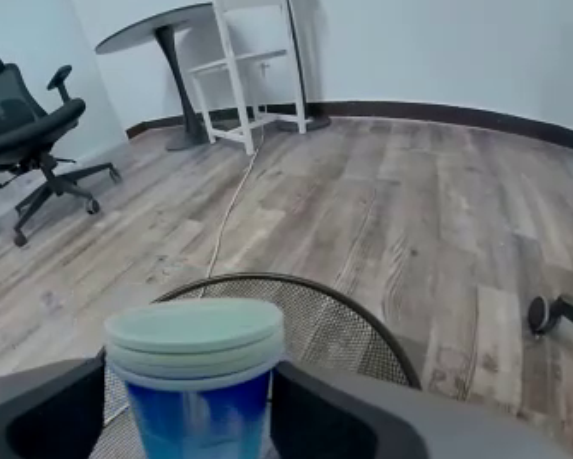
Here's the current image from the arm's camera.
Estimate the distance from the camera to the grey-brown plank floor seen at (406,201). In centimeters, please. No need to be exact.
77
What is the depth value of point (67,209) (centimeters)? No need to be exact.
91
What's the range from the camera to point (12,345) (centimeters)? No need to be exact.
35
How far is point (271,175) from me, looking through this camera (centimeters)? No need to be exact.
95
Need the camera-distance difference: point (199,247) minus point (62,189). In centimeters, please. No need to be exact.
-22
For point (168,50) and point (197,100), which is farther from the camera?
point (197,100)
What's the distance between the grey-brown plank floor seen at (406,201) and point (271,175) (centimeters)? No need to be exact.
45
